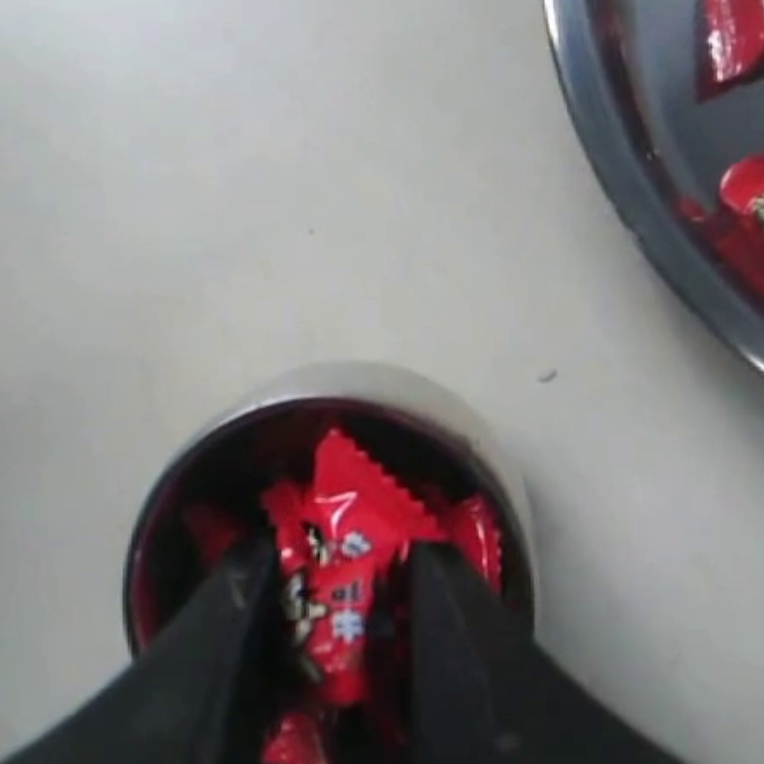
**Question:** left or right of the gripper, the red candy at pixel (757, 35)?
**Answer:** right

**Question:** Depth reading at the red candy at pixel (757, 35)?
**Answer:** roughly 18.5 cm

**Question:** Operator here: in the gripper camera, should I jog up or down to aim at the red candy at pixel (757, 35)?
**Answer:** up

